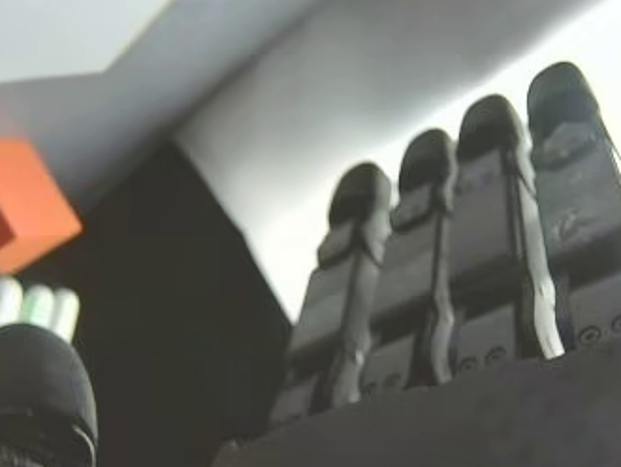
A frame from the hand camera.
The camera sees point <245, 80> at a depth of 484 millimeters.
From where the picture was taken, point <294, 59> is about 458 millimeters away.
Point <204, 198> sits 554 millimeters from the camera.
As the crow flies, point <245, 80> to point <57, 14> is 225 millimeters.
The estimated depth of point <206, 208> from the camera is 557 millimeters.
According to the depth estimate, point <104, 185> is 578 millimeters from the camera.
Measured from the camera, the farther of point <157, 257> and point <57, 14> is point <157, 257>.
